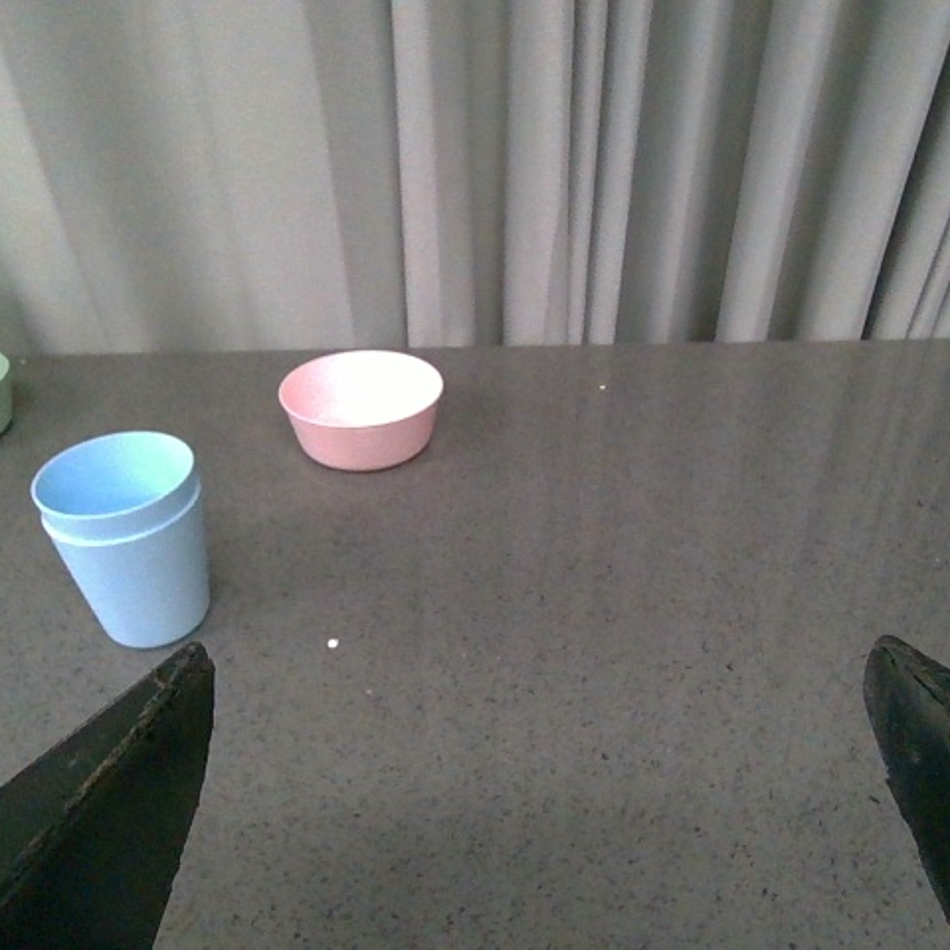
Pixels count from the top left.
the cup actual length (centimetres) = 11.4
